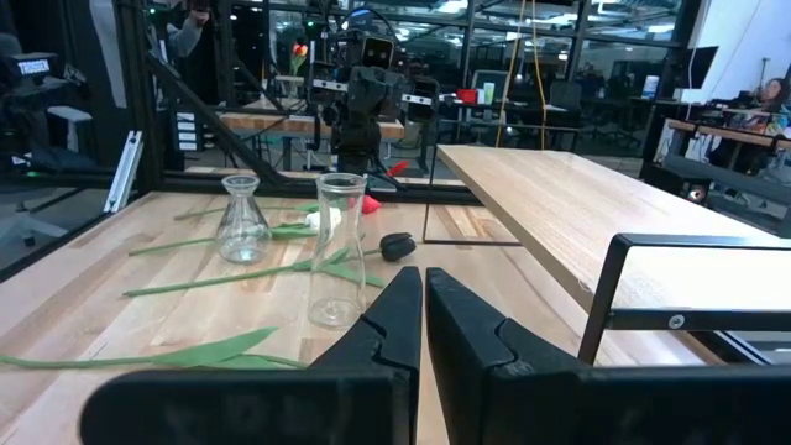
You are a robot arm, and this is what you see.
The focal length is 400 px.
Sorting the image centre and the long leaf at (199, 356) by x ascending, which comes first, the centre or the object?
the object
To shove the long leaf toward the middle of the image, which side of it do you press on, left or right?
left
